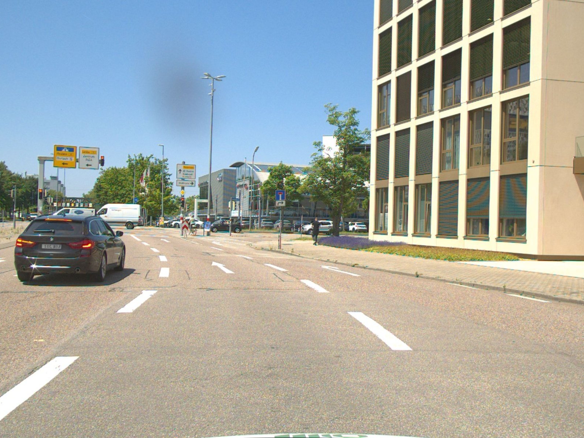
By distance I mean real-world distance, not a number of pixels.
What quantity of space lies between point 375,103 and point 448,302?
3251cm

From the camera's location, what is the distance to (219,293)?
11436 mm

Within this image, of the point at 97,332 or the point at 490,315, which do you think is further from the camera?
the point at 490,315

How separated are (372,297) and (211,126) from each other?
149 ft

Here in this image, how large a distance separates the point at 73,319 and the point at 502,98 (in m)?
26.0

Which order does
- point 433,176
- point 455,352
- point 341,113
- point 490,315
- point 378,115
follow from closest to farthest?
point 455,352, point 490,315, point 433,176, point 378,115, point 341,113

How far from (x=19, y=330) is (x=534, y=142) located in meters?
25.0

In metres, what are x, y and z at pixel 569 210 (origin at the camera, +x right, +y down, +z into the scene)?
(12.76, -0.38, 27.11)

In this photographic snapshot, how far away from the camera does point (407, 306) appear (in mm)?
10580

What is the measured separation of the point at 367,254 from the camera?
2971cm

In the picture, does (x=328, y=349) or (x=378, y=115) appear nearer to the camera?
(x=328, y=349)

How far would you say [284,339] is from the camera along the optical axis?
725cm

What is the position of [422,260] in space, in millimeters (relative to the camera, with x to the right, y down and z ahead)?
(5594, 1696, 25310)

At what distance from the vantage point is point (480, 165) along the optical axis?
31012mm

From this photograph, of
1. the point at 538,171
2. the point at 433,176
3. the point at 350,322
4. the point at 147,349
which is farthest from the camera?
the point at 433,176

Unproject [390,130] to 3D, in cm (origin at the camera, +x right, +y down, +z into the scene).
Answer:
(670, -578, 4035)

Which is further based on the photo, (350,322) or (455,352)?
(350,322)

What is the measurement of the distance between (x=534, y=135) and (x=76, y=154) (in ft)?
122

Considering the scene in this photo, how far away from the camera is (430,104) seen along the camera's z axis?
121ft

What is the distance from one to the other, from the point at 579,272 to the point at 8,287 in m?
17.3

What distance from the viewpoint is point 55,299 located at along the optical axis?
409 inches

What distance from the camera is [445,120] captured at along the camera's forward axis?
114 ft

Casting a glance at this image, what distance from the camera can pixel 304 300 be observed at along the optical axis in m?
10.7
